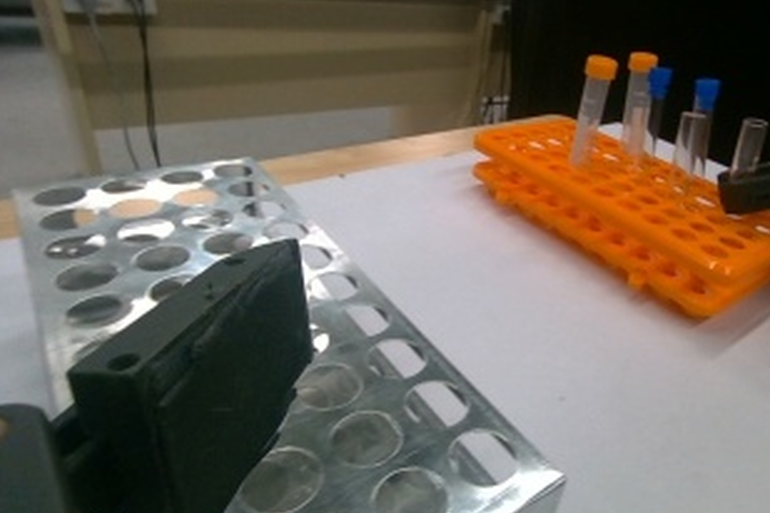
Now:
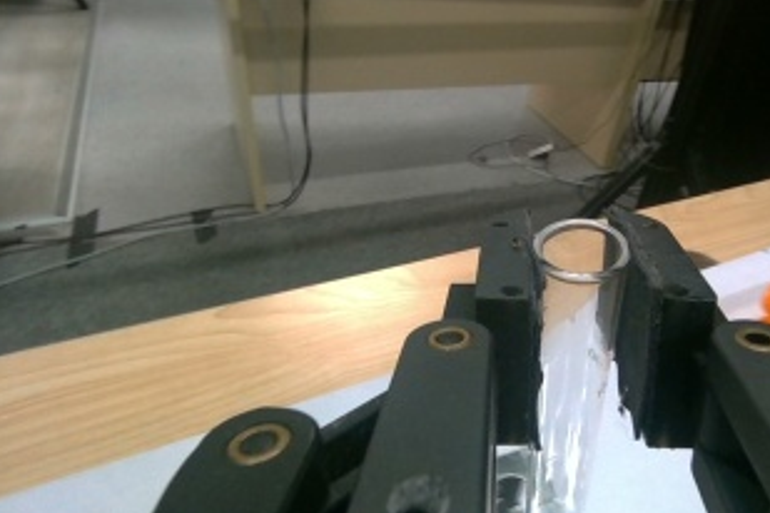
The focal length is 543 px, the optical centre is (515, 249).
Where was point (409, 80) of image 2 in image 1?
[262, 108]
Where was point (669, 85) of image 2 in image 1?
[504, 102]
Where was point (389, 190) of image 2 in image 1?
hidden
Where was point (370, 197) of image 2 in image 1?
hidden
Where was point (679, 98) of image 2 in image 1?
[512, 103]
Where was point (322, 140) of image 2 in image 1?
hidden
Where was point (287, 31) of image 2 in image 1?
[127, 64]
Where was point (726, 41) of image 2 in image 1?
[541, 49]
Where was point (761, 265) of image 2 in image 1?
hidden
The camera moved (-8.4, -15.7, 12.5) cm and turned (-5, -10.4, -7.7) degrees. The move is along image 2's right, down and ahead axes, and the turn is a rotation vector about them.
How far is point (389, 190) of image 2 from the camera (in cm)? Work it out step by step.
In image 1: hidden, so can't triangulate
Depth ≈ 165.1 cm
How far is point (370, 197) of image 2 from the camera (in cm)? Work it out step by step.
In image 1: hidden, so can't triangulate
Depth ≈ 160.5 cm
